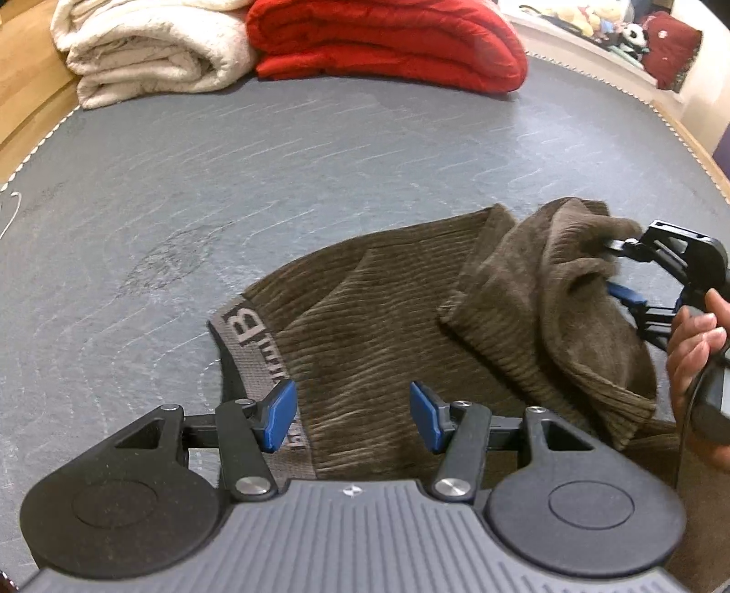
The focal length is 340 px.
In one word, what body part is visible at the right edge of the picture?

Hand

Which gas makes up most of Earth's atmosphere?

Nitrogen

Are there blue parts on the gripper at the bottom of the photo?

Yes, blue finger pads

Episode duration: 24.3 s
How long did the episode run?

24.3 s

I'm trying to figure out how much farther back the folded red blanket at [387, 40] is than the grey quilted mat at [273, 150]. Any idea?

The depth gap between the grey quilted mat at [273, 150] and the farther folded red blanket at [387, 40] is 91 mm.

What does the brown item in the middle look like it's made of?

It looks like a soft knit or ribbed fabric.

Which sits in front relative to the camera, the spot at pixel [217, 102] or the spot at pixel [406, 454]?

Comparing how far the spot at pixel [217, 102] and the spot at pixel [406, 454] are from the camera, the nearer is the spot at pixel [406, 454].

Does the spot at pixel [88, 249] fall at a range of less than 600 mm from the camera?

Yep

